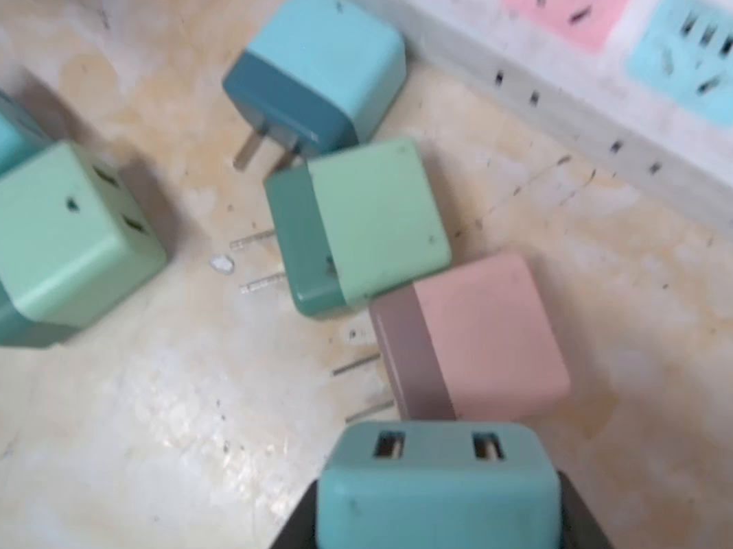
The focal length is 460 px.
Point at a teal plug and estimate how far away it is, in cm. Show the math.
Position in the image: (441, 497)
Endpoints: (316, 544), (561, 544)
Size in pixels = 561 - 316 = 245 px
Physical size ≈ 3.7 cm
Distance = focal length * physical size / size in pixels = 460 * 3.7 / 245 = 6.9 cm
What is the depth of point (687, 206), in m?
0.15
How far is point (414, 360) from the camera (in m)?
0.12
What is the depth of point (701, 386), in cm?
14.7
